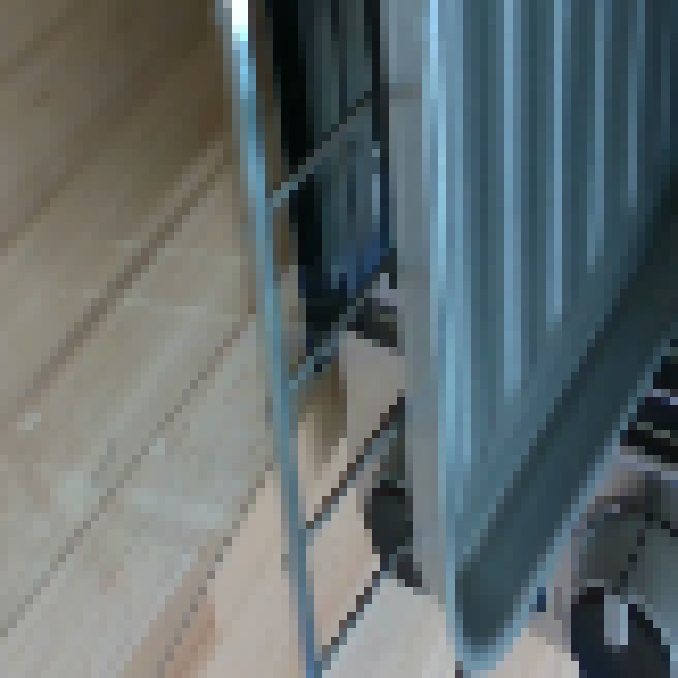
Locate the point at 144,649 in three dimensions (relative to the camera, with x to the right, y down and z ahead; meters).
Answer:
(-0.058, 0.069, 0.300)

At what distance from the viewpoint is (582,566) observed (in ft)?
0.949

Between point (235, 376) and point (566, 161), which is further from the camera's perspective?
point (235, 376)

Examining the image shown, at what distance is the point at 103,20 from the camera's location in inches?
9.63

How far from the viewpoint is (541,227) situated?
225 millimetres

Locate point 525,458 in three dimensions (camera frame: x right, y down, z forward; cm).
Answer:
(4.4, 2.1, 24.2)

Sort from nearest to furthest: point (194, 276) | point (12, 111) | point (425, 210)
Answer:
1. point (425, 210)
2. point (12, 111)
3. point (194, 276)

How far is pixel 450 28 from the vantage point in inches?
6.90

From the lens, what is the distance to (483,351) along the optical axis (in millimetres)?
212

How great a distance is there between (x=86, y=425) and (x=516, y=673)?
1.370 ft

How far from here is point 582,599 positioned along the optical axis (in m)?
0.284

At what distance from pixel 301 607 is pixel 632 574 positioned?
0.134 meters

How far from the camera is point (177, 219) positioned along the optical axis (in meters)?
0.279

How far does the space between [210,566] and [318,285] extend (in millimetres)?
76

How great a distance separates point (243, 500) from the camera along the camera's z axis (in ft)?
1.091

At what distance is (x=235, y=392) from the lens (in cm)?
31.7

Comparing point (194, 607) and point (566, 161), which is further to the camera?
point (194, 607)

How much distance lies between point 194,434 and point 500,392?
112mm

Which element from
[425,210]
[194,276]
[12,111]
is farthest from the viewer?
[194,276]

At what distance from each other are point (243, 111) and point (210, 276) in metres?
0.159

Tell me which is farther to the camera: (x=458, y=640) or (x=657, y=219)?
(x=657, y=219)

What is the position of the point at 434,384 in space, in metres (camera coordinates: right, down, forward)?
(0.017, 0.006, 0.184)

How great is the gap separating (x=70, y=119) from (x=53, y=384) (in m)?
0.049
